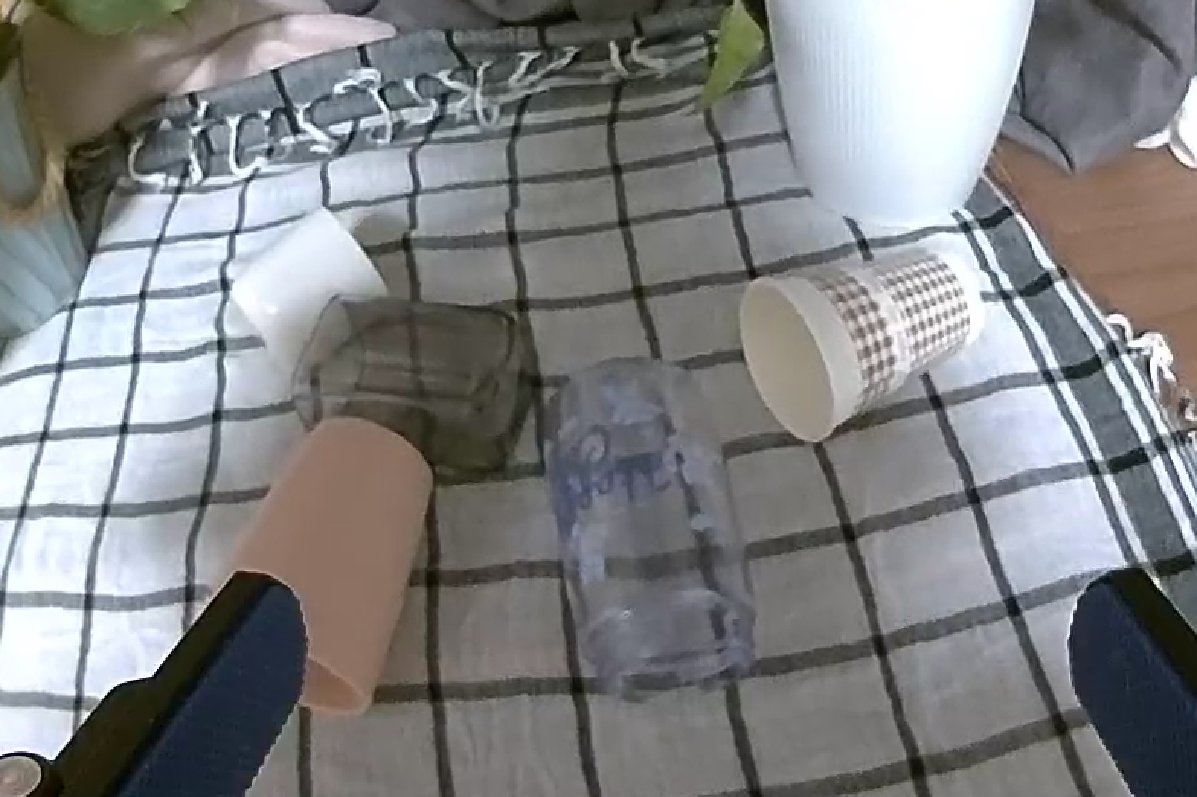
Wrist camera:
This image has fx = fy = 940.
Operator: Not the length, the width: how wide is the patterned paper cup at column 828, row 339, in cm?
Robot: 5.8 centimeters
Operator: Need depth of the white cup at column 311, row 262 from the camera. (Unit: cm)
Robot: 43.3 centimeters
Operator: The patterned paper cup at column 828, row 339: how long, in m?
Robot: 0.106 meters
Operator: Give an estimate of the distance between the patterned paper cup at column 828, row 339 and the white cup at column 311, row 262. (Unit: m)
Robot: 0.249 meters
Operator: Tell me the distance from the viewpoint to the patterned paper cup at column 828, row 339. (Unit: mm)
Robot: 372 millimeters
